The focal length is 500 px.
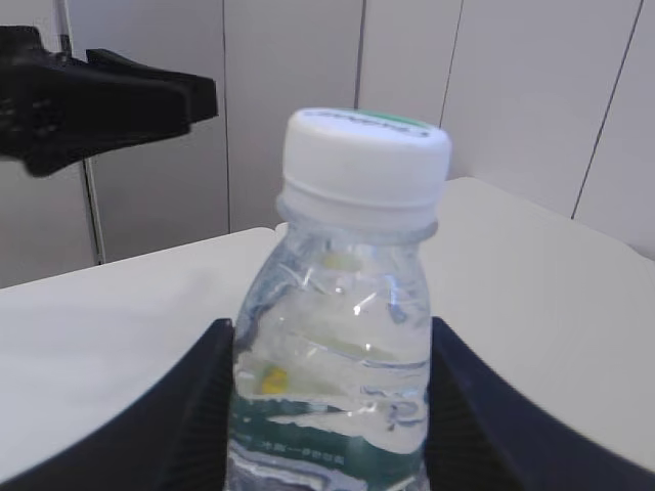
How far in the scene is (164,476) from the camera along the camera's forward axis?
63mm

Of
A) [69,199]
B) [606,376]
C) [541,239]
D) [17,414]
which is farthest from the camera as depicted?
[69,199]

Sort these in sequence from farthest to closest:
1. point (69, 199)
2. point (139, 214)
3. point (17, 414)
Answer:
point (139, 214) > point (69, 199) > point (17, 414)

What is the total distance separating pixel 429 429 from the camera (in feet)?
0.337

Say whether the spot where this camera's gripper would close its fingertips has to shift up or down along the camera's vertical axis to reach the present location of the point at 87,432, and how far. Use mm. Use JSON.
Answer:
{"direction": "down", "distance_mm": 191}

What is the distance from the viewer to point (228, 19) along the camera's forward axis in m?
1.297

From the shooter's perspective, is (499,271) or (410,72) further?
(410,72)

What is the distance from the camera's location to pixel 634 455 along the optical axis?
556 mm

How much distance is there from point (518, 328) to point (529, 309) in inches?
2.54

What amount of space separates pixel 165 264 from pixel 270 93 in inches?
30.10

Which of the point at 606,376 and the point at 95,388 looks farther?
the point at 606,376

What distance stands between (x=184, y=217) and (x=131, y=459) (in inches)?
56.75

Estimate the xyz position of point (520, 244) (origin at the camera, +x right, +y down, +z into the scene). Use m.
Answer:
(0.379, 0.037, 1.000)

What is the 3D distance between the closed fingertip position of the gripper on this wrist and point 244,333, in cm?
2.2

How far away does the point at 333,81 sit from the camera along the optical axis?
5.003 feet

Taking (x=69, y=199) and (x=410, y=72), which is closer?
(x=69, y=199)

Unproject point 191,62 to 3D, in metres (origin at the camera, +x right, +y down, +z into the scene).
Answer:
(-0.350, -0.417, 1.286)

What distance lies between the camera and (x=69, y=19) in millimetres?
1065

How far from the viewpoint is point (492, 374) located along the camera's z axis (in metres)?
0.091

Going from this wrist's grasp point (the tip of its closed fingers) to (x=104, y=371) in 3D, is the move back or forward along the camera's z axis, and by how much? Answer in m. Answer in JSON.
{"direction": "forward", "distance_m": 0.490}

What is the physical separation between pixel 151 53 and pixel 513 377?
41.64 inches

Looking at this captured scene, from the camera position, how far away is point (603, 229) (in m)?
1.076

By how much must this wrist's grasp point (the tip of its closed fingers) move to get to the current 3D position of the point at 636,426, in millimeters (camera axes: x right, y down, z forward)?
(362, 209, 473)

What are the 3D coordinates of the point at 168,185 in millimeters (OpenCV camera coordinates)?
(-440, -111, 1377)

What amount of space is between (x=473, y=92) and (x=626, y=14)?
0.384m

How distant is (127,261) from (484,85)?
89.9 centimetres

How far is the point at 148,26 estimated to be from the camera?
117.9cm
